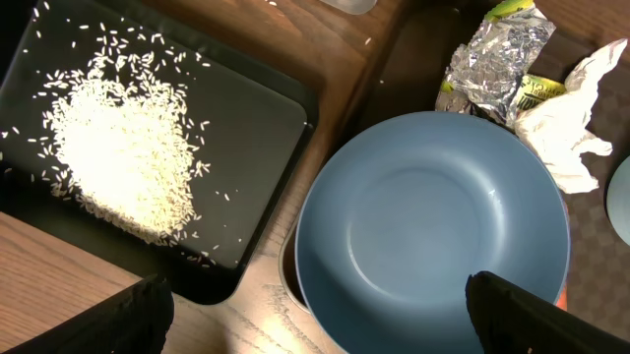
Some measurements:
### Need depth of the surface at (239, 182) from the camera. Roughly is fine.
About 28 cm

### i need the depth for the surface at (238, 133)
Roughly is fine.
About 27 cm

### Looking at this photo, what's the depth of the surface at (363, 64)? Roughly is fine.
About 27 cm

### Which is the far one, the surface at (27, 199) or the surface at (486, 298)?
The surface at (27, 199)

